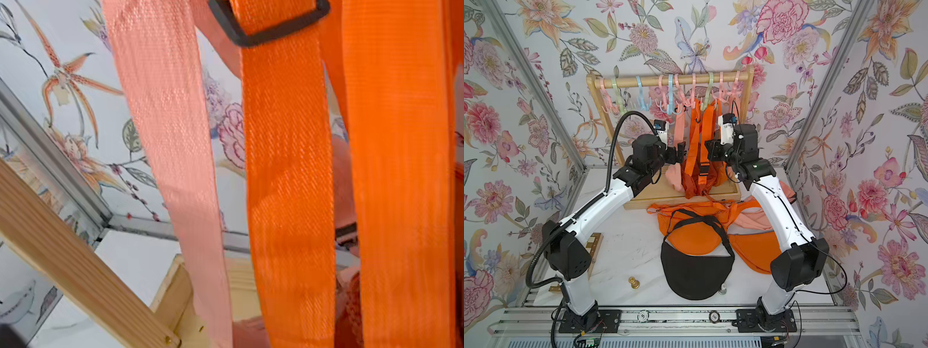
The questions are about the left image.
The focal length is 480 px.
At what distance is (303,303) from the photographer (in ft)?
0.70

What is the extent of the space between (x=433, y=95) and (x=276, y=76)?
2.05 inches

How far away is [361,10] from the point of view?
0.15 m

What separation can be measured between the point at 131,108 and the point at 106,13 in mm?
39

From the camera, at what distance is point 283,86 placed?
16.8 centimetres

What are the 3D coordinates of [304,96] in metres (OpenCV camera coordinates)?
(0.027, -0.026, 0.172)

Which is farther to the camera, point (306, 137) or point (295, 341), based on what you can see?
point (295, 341)

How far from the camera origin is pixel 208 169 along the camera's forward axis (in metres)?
0.23

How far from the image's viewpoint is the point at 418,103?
151 mm

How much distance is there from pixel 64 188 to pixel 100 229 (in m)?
0.10

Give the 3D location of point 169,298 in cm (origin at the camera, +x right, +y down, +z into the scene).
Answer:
(-7.9, 15.2, 62.0)

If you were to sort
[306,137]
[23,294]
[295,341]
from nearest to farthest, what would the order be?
[306,137]
[295,341]
[23,294]

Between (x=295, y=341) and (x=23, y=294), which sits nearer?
(x=295, y=341)

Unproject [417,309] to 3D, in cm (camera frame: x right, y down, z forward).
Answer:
(7.6, 5.2, 18.7)

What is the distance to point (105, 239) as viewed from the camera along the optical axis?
2.798ft

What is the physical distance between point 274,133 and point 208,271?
10.7cm

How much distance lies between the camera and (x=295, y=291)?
211 millimetres

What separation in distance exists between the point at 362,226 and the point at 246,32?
0.08m

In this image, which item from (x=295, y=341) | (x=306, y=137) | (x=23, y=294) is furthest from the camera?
(x=23, y=294)

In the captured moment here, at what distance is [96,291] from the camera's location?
50.7 centimetres

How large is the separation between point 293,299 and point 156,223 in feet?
2.12

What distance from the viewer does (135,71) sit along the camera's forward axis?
0.21 metres
